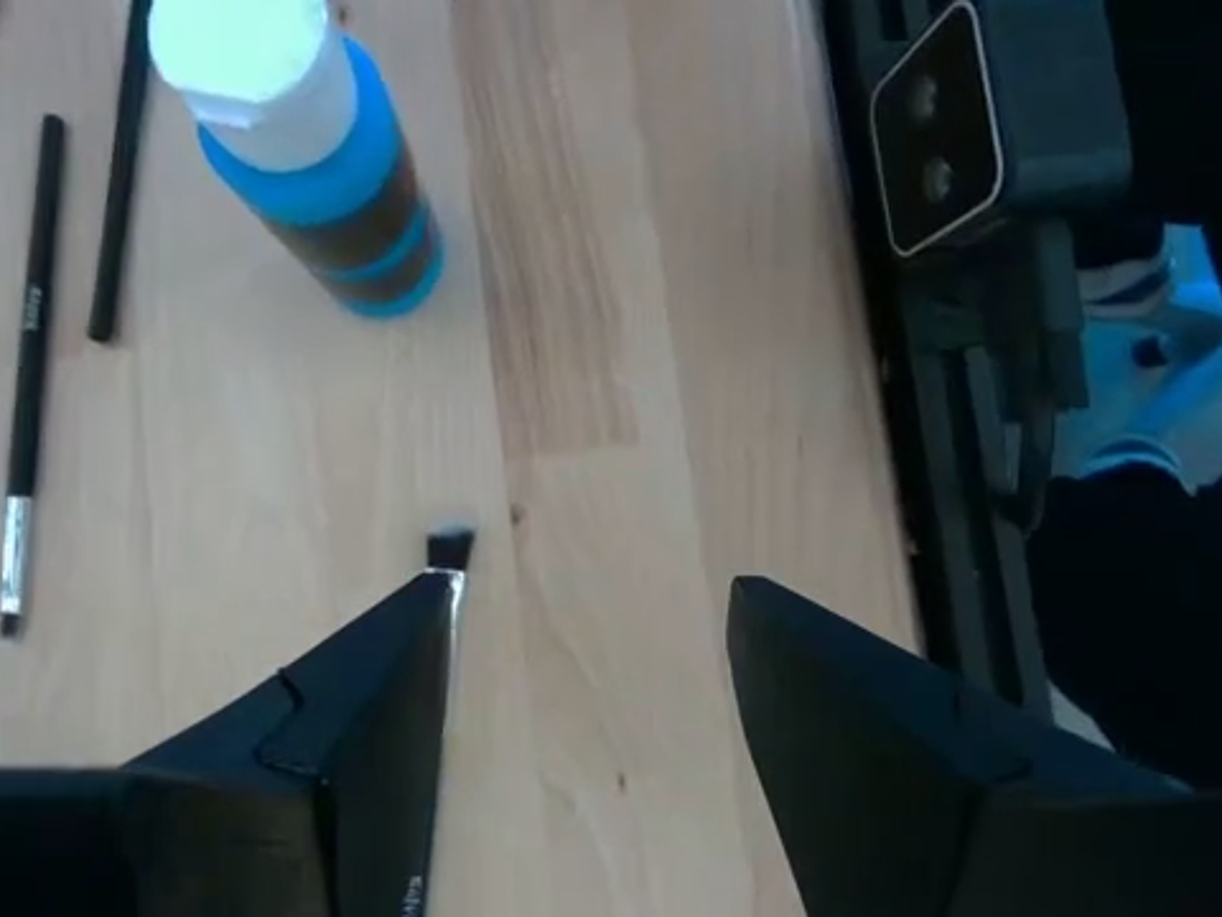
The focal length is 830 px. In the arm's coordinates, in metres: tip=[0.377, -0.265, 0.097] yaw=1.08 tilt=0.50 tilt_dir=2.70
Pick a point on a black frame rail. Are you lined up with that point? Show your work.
Black frame rail: pixel (963, 309)
Spot straight below the gripper: (566, 602)
Offset right in the picture ≈ 0.097 m
Offset up in the picture ≈ 0.069 m
Picture right, in the arm's axes = (cos(yaw), sin(yaw)) = (cos(1.08), sin(1.08)) = (0.471, 0.882)
Picture up, in the arm's axes = (-sin(yaw), cos(yaw)) = (-0.882, 0.471)
Move = offset right * picture right + offset up * picture up = 0.097 * (0.471, 0.882) + 0.069 * (-0.882, 0.471) = (-0.015, 0.118) m
New position = tip + move = (0.377, -0.265) + (-0.015, 0.118) = (0.362, -0.147) m
Length of the move = sqrt((-0.015)^2 + 0.118^2) = 0.119 m
Lined up (within 0.02 m)? 0.119 >= 0.02, so no
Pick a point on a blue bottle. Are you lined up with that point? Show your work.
Blue bottle: pixel (314, 154)
Spot straight below the gripper: (566, 602)
Offset right in the picture ≈ -0.041 m
Offset up in the picture ≈ 0.073 m
Picture right, in the arm's axes = (cos(yaw), sin(yaw)) = (cos(1.08), sin(1.08)) = (0.471, 0.882)
Picture up, in the arm's axes = (-sin(yaw), cos(yaw)) = (-0.882, 0.471)
Move = offset right * picture right + offset up * picture up = -0.041 * (0.471, 0.882) + 0.073 * (-0.882, 0.471) = (-0.084, -0.002) m
New position = tip + move = (0.377, -0.265) + (-0.084, -0.002) = (0.293, -0.267) m
Length of the move = sqrt((-0.084)^2 + (-0.002)^2) = 0.084 m
Lined up (within 0.02 m)? 0.084 >= 0.02, so no
